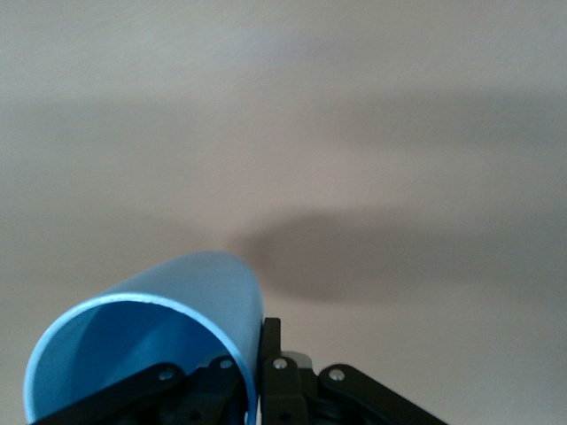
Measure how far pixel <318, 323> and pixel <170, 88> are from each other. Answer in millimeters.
201 millimeters
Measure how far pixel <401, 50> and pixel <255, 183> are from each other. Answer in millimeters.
120 millimeters
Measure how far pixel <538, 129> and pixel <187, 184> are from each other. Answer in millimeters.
222 millimeters
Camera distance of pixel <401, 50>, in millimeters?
192 millimeters
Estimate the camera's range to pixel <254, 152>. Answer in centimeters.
22.6 centimeters
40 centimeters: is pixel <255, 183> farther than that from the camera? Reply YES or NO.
NO
